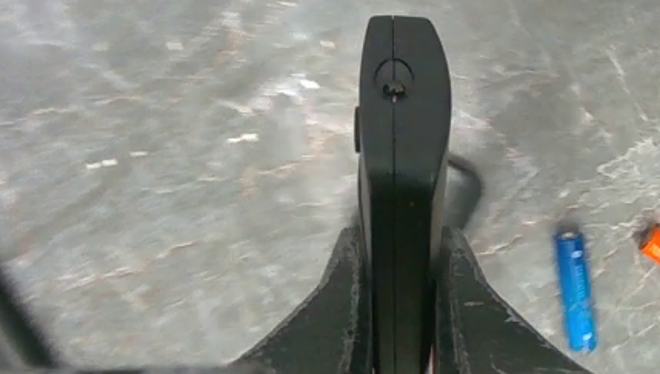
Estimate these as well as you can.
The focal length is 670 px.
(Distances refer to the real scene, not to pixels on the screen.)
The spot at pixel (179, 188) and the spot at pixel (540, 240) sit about 139 mm from each other.
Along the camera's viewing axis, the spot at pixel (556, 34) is 209 mm out.
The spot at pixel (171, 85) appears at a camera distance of 256 mm.
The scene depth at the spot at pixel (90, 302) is 295 mm.
